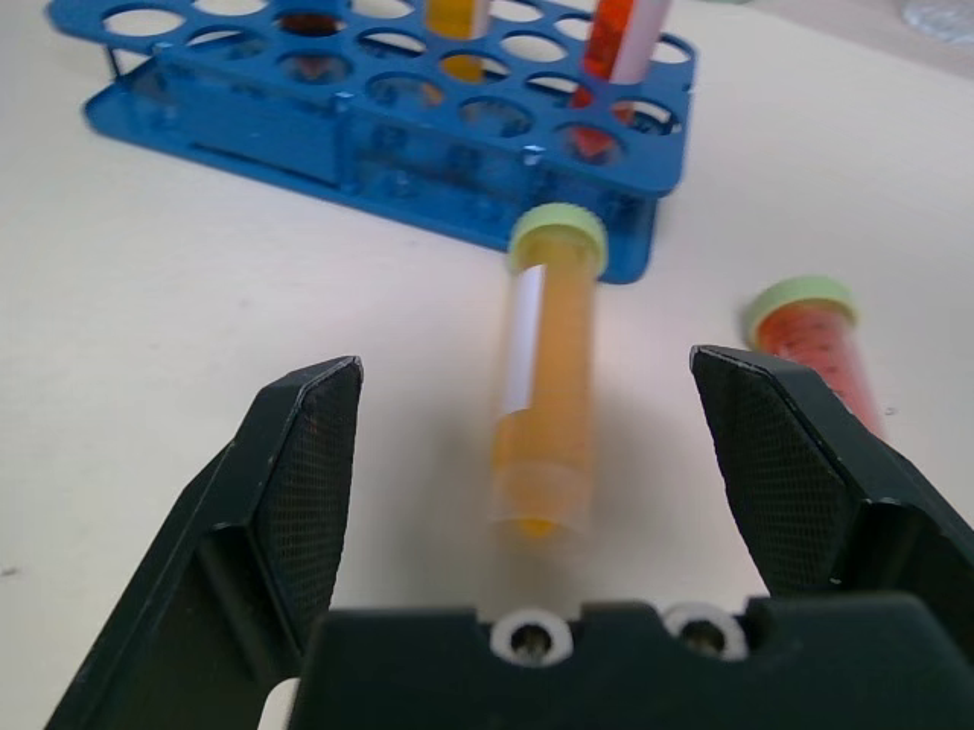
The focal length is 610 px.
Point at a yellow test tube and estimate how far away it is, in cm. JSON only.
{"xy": [542, 437], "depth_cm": 15.5}
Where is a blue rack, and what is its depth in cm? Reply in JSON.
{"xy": [346, 113], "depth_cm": 21.1}
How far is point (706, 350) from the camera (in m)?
0.101
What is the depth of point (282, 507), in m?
0.068
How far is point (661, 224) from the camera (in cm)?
25.6
